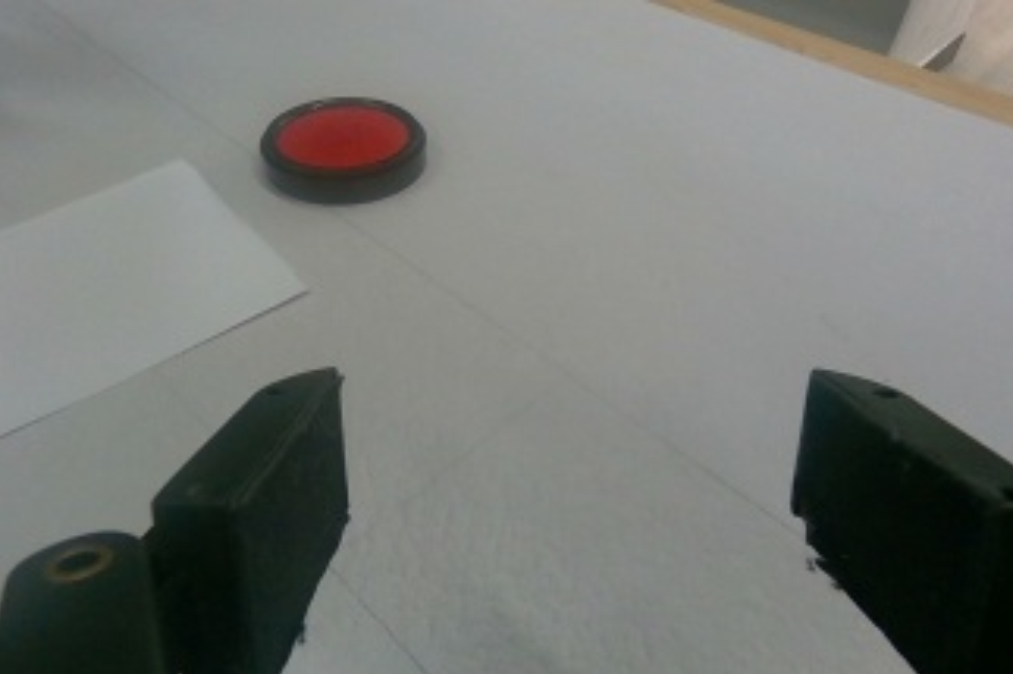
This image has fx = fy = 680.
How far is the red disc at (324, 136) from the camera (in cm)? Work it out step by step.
True size ≈ 5.5 cm
Edges: (277, 136), (409, 136)
Size in the image = 409 - 277 = 132 px
Distance = focal length * true size / size in the image = 680 * 5.5 / 132 = 28.3 cm
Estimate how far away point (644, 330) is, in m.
0.231
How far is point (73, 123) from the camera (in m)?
0.314
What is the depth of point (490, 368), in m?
0.216
